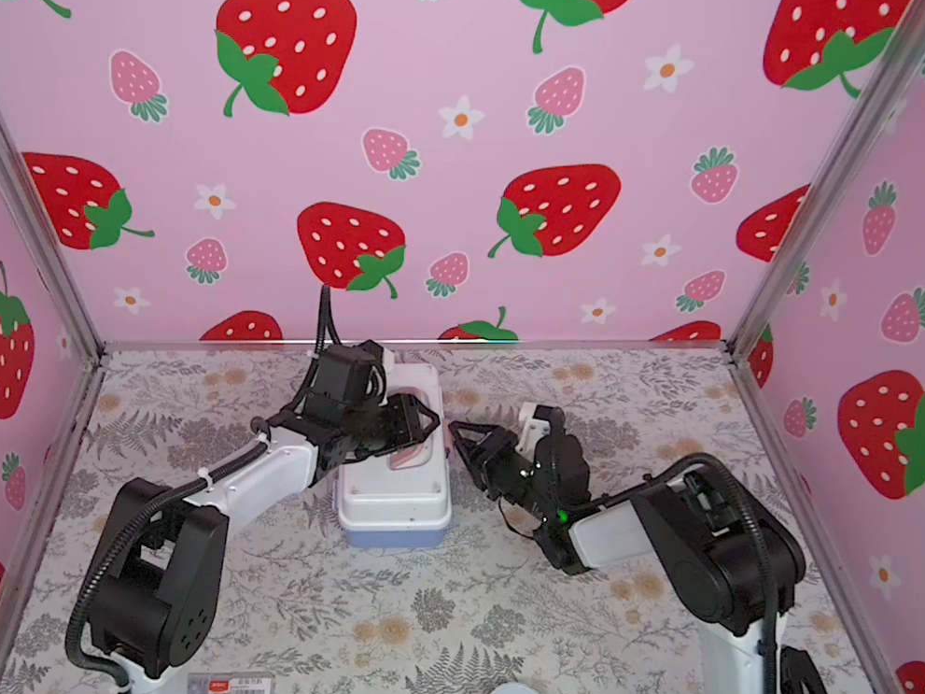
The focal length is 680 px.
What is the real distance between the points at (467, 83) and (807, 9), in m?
0.424
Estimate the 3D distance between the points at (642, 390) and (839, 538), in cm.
36.3
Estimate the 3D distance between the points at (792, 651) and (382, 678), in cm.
52.2
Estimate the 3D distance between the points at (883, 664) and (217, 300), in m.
1.138
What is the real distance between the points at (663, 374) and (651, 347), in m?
0.078
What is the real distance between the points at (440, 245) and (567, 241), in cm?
20.8
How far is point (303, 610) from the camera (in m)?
0.925
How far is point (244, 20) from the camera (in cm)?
86.1
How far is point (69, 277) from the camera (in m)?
1.143
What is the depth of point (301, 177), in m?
1.025
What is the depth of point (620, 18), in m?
0.850
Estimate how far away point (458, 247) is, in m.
1.135
